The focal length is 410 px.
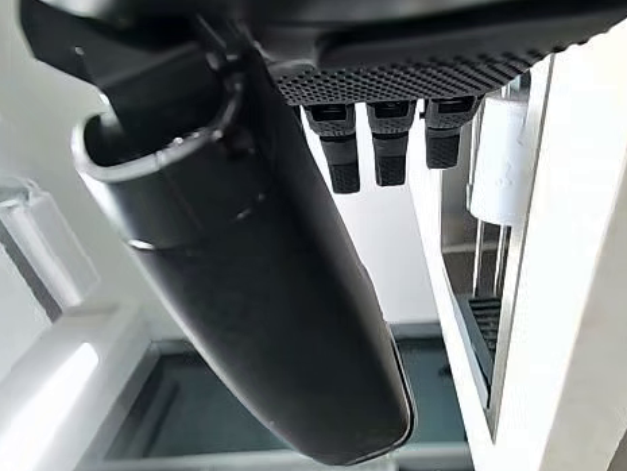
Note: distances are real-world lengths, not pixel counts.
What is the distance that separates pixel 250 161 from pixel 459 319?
651 mm

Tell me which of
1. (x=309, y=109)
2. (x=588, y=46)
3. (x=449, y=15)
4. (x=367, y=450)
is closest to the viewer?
(x=449, y=15)

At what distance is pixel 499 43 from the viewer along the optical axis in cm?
5.6

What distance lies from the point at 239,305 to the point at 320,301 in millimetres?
13

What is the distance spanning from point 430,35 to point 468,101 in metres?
0.071

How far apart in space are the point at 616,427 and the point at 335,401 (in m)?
0.278

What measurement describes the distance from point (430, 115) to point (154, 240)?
107 millimetres

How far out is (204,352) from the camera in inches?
2.82

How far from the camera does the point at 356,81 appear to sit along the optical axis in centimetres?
7.8

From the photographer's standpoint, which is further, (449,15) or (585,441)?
(585,441)

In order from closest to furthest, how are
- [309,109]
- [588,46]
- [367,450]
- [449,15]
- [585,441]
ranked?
[449,15], [367,450], [309,109], [588,46], [585,441]

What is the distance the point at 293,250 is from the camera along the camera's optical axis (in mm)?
61

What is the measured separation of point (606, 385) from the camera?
23.3 centimetres

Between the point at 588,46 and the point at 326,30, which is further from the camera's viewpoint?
the point at 588,46

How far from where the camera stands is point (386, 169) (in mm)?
166

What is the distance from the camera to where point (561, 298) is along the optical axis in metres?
0.242

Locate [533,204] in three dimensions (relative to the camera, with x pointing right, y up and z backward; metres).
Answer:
(0.158, 0.023, -0.278)

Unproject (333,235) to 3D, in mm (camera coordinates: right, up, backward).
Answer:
(3, 0, -66)

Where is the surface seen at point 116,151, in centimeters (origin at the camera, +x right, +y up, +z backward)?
(-2.6, 1.1, -5.8)

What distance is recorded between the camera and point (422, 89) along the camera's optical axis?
0.263 ft

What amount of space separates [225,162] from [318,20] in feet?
0.069

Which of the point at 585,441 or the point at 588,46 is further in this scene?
the point at 585,441

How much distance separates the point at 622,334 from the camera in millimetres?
213
